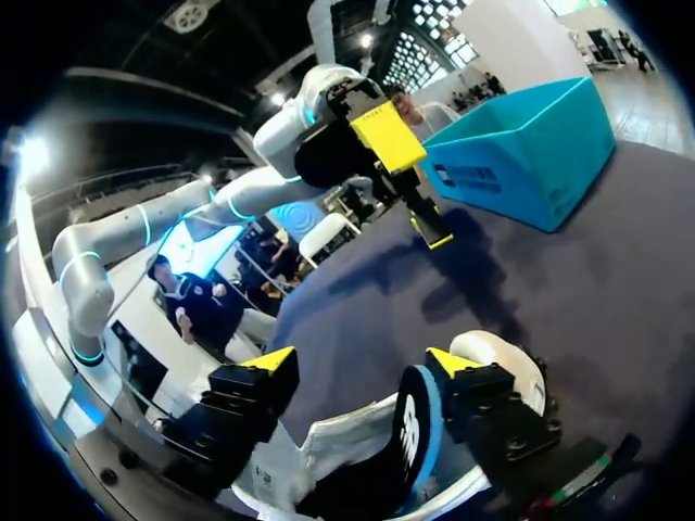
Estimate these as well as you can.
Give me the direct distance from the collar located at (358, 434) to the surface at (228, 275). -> About 3.72 m, straight-line.
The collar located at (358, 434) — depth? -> That's 0.12 m.
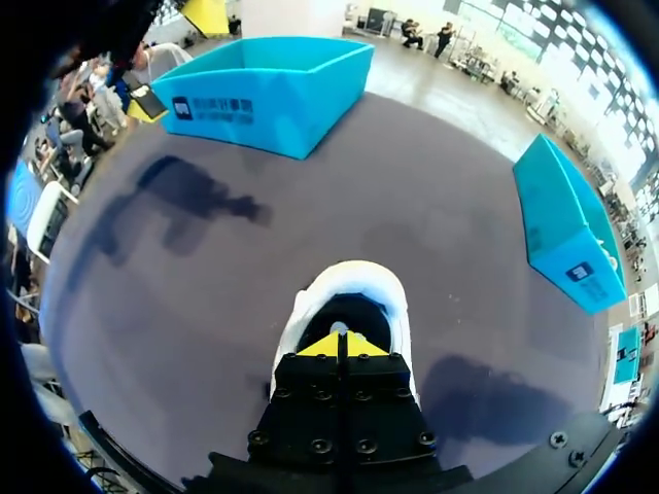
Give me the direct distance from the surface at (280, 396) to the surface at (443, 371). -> About 0.20 m, straight-line.
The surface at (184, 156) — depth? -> That's 0.28 m.
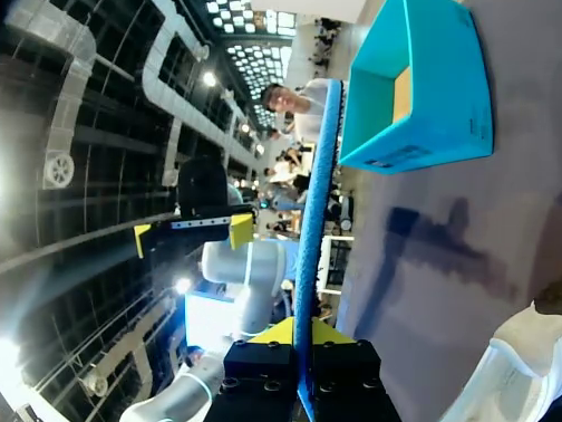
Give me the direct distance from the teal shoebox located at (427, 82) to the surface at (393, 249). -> About 0.38 m, straight-line.
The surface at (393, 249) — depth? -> That's 0.49 m.
